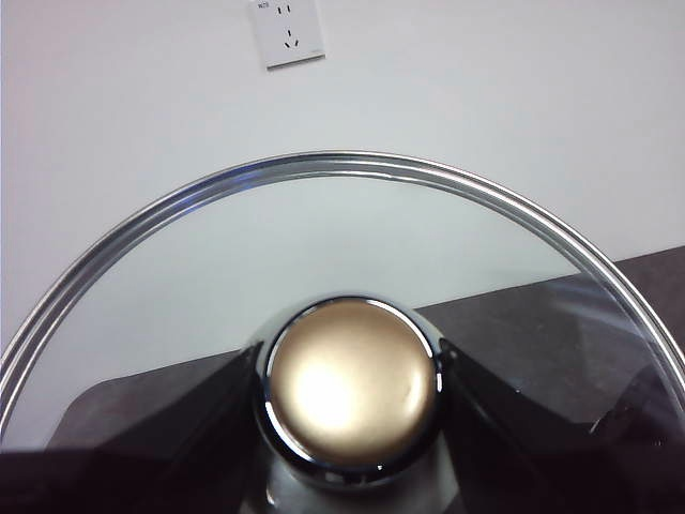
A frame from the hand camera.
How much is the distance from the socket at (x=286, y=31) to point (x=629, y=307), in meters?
0.640 meters.
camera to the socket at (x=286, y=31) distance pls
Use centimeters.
72.3 centimeters.
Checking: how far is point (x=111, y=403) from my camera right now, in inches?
31.2 inches.
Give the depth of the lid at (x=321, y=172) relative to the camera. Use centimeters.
27.7 centimeters.
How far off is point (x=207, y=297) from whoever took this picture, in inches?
32.3 inches.
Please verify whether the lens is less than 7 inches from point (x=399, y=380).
Yes.
